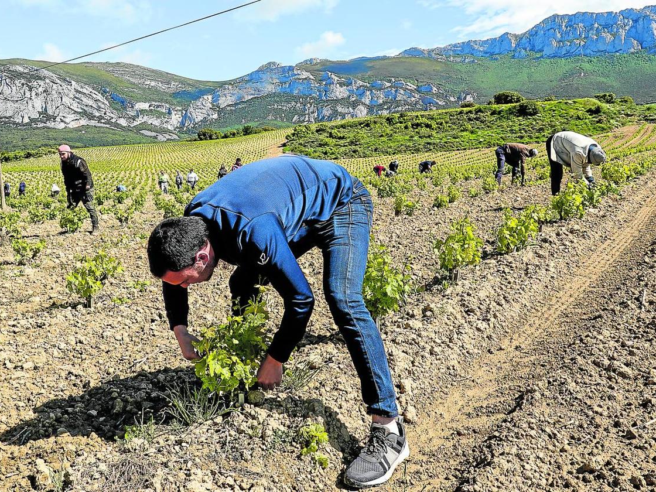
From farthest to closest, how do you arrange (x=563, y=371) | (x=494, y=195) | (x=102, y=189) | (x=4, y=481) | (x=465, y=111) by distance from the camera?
(x=465, y=111)
(x=102, y=189)
(x=494, y=195)
(x=563, y=371)
(x=4, y=481)

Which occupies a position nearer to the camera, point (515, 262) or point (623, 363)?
point (623, 363)

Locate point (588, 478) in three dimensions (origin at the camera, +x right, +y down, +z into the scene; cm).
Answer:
(143, 128, 261)

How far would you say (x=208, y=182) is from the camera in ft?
100

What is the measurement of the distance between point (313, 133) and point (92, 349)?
72.5 m

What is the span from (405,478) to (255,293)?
1493mm

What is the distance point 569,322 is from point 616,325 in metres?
0.44

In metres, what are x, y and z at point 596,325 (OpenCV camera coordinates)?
(2.50, 0.74, 4.43)

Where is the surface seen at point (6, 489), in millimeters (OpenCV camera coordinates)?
(-1730, 1311, 2536)

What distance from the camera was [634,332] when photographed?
422 centimetres

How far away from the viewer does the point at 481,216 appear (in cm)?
1026

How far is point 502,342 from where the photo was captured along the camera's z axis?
14.7 ft

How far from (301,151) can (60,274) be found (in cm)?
5486

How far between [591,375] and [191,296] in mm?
4239

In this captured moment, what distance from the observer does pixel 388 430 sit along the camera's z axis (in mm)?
2627

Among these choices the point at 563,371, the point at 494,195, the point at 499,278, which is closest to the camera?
the point at 563,371

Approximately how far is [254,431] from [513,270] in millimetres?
4253

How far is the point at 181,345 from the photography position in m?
2.76

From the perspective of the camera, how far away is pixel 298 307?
2.28 m

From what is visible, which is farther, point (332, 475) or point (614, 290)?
point (614, 290)

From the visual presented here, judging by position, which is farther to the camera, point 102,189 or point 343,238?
point 102,189

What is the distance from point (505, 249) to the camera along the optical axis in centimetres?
670

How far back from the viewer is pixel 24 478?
2603 mm
